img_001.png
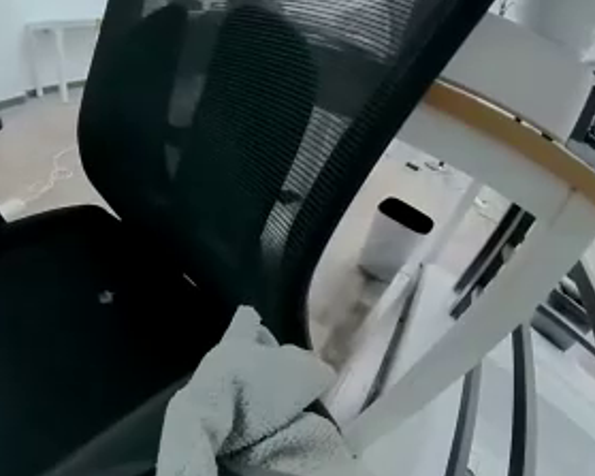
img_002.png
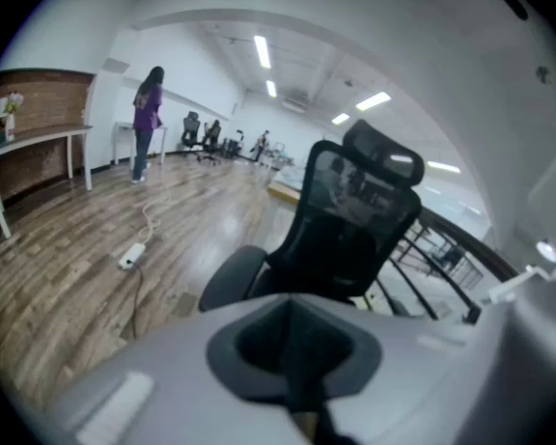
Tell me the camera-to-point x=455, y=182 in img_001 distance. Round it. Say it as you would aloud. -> One hundred nineteen inches
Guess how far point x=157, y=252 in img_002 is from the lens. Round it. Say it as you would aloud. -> Thirty-six inches
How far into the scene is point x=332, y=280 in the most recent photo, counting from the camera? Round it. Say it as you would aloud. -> Twenty-two inches
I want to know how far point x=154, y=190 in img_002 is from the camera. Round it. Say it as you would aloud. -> Sixty-one inches
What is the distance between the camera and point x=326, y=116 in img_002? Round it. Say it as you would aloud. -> One hundred eighty-one inches
